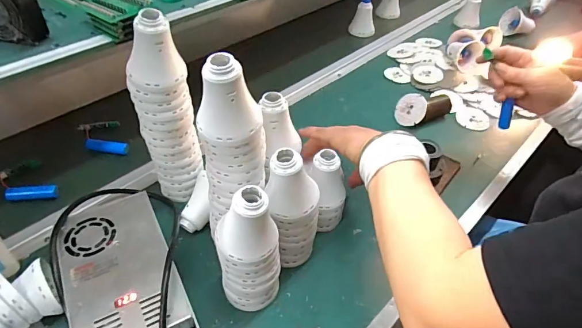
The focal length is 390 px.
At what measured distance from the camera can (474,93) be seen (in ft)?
2.596

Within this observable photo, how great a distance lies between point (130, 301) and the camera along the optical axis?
0.418m

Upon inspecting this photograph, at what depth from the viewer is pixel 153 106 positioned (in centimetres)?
45.7

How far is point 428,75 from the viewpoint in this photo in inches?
32.90

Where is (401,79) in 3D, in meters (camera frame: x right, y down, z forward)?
(0.238, -0.181, 0.835)

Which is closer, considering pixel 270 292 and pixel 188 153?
pixel 270 292

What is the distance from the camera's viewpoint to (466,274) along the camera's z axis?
0.292m

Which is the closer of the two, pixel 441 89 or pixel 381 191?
pixel 381 191

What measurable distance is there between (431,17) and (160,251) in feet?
3.123

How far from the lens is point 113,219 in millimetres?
493

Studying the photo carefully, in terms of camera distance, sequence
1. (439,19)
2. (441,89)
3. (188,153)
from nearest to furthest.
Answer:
(188,153)
(441,89)
(439,19)

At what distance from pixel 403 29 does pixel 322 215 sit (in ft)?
2.336

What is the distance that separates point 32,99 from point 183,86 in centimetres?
35.6

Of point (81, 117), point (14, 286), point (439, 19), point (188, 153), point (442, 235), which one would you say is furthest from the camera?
point (439, 19)

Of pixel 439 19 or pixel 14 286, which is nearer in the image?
pixel 14 286

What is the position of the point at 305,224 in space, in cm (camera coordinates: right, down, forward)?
(1.7, 7.1, 45.9)

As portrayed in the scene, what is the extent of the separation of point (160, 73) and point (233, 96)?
0.414ft

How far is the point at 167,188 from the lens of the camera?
569 mm

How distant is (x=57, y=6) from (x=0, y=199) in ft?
2.276

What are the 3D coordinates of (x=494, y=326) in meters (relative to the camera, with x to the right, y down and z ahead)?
(0.144, 0.115, 0.274)

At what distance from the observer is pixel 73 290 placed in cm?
42.0

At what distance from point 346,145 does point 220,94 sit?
0.211 meters

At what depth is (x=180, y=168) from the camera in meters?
0.540
